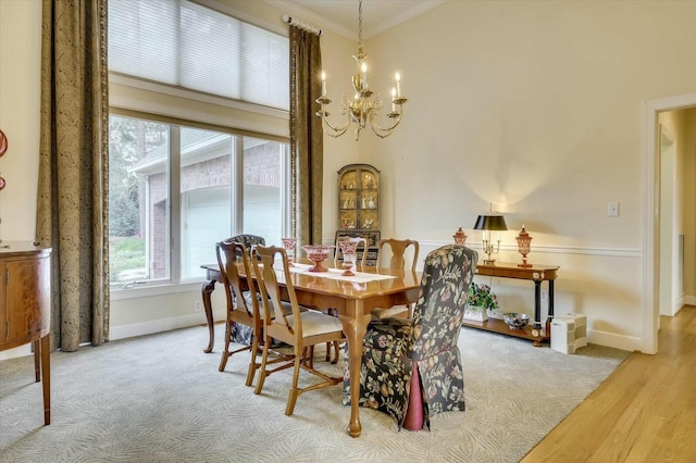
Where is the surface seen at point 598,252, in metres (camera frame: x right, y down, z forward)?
(2.35, 0.20, 3.77)

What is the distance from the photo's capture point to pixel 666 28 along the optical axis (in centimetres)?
336

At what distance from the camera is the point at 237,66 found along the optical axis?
4.74m

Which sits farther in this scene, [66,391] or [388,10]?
[388,10]

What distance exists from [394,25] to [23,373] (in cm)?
553

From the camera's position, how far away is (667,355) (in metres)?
3.43

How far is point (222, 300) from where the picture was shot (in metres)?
4.68

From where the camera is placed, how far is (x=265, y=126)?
4.96 metres

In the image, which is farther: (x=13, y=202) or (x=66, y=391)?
(x=13, y=202)

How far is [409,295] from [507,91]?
9.89 feet

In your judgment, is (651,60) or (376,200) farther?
(376,200)

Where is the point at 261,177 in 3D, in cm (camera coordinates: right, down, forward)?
(-109, -68, 507)

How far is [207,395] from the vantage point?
2621mm

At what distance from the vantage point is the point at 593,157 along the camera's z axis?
3.79 meters

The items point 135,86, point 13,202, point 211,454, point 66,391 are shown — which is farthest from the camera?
point 135,86

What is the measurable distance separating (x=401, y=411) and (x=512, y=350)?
1.79m

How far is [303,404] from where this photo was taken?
8.15 feet

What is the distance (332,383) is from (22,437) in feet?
5.45

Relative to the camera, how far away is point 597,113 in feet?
12.3

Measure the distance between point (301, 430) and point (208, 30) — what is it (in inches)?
167

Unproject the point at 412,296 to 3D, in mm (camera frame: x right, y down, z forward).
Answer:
(402, 402, 2496)

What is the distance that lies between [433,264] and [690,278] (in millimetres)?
5454

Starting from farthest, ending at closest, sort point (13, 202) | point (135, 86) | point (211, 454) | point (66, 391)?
point (135, 86)
point (13, 202)
point (66, 391)
point (211, 454)
